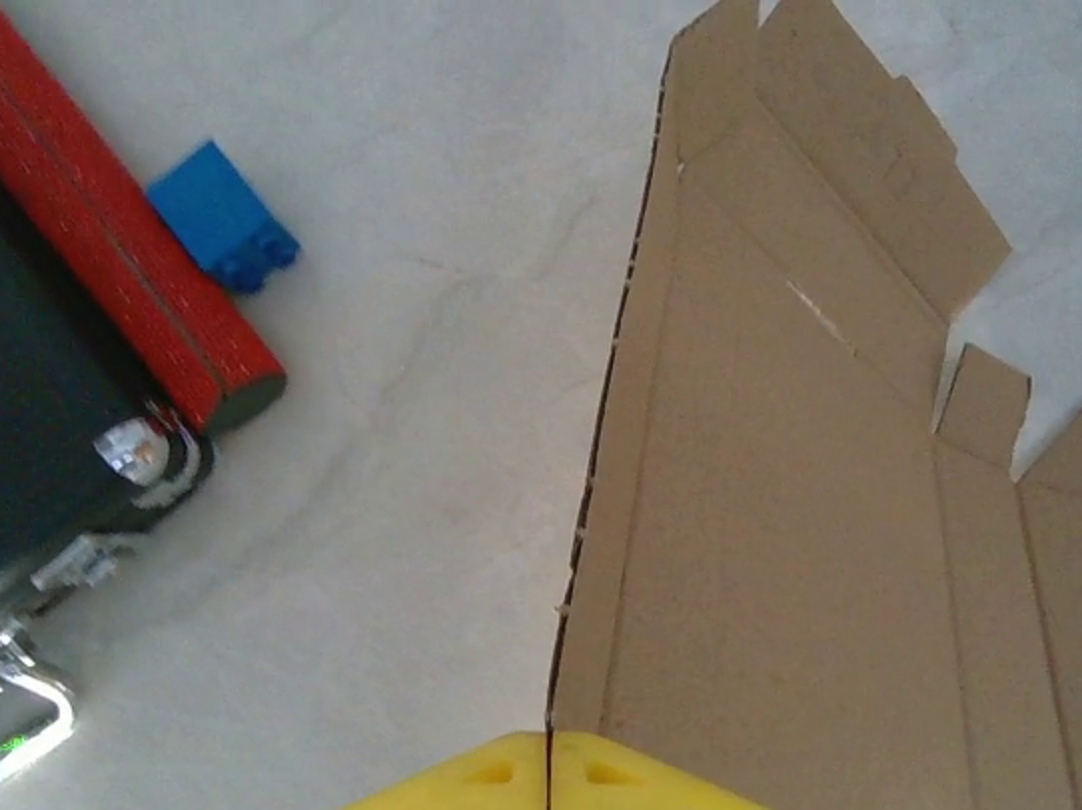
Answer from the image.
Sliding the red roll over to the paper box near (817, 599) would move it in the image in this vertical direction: down.
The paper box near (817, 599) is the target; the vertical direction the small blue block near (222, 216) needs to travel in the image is down.
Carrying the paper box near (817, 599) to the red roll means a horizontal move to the left in the frame.
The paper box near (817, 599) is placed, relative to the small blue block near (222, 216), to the right in this shot.
